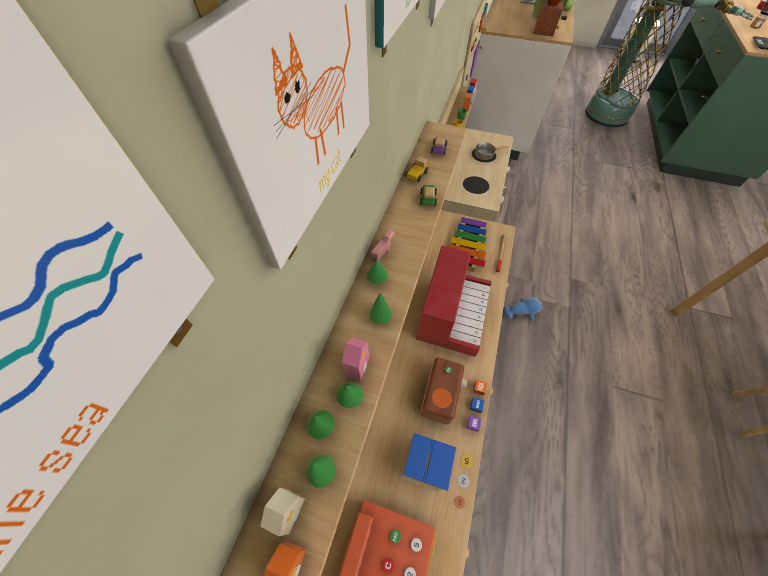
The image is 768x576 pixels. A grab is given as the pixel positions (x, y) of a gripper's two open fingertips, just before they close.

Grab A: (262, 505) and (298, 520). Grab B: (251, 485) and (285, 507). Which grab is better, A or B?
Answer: A

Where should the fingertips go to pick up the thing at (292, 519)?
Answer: [[262, 501], [298, 521]]

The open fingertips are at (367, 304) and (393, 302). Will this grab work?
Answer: Yes

